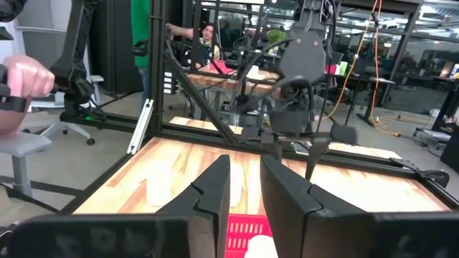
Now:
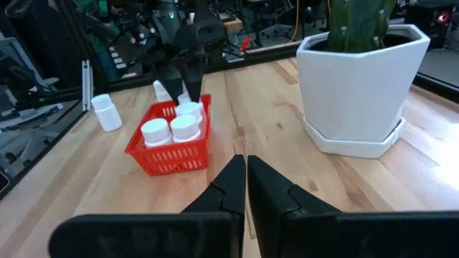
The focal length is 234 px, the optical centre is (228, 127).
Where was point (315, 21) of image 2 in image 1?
[353, 104]
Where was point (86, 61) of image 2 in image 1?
[150, 100]
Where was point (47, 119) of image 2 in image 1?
hidden
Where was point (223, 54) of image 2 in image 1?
[292, 143]
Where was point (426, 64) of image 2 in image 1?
out of view
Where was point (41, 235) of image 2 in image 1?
out of view
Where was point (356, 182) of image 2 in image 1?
out of view
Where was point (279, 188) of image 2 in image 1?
on the gripper
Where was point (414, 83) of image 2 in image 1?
out of view
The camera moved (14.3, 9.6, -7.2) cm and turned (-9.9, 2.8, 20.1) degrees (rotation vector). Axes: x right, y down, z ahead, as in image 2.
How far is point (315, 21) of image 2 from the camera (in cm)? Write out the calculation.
Match in image 1: (353, 104)
Lens distortion: small
Without the rotation = (353, 104) rotated by (9.9, -2.8, -20.1) degrees = (322, 23)
Parallax in x = 322 - 315 = 7 px, too small to triangulate
Depth by eye ≈ 455.1 cm
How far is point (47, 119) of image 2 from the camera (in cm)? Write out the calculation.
Match in image 1: hidden, so can't triangulate
Depth by eye ≈ 252.0 cm
